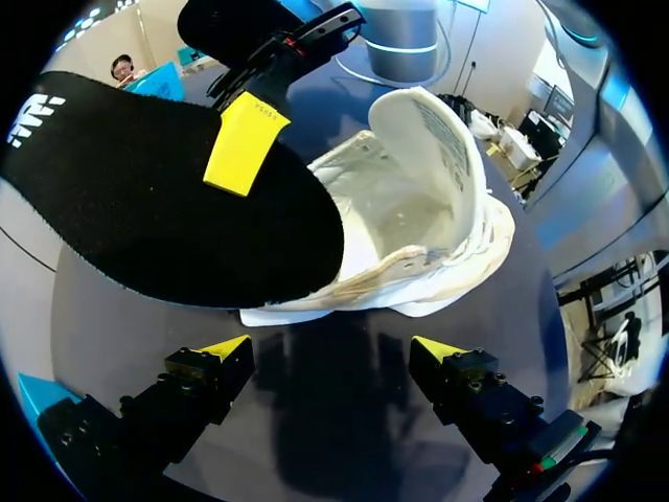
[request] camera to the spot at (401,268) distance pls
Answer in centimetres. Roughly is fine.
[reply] ~11 cm
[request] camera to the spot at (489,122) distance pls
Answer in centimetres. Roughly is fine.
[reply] ~144 cm
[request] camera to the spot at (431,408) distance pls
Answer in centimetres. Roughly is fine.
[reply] ~15 cm
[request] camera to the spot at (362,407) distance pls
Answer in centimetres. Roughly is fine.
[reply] ~16 cm
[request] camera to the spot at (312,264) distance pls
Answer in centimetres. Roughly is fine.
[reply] ~11 cm
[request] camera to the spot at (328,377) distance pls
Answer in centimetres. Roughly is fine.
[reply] ~17 cm
